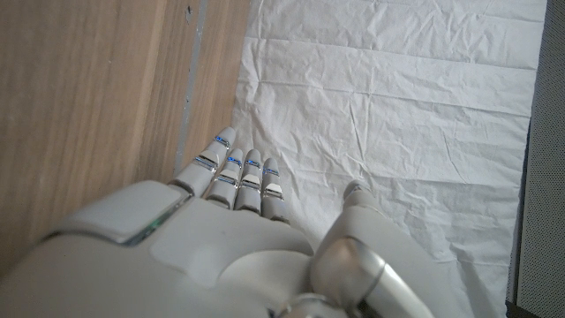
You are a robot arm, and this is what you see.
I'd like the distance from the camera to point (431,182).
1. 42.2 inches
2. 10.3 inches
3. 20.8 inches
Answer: 3. 20.8 inches
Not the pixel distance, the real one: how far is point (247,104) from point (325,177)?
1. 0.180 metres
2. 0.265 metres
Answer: 2. 0.265 metres
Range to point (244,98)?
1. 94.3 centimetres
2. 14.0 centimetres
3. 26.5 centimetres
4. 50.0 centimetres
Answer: 4. 50.0 centimetres
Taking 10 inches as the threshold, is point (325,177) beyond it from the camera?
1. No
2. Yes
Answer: 2. Yes
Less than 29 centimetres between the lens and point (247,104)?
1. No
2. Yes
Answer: 1. No
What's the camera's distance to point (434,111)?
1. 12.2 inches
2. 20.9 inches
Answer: 2. 20.9 inches
